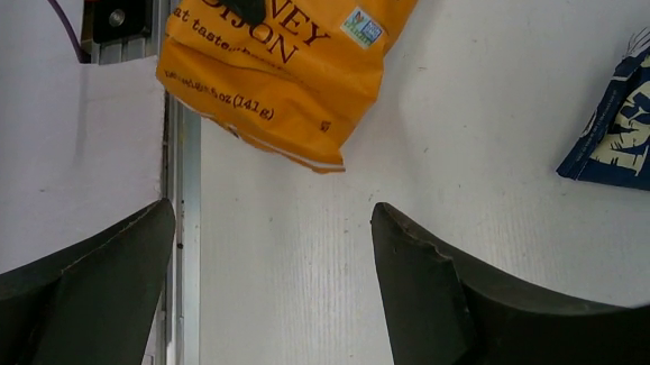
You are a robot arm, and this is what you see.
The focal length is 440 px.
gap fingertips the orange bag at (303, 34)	17 centimeters
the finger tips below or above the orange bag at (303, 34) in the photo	below
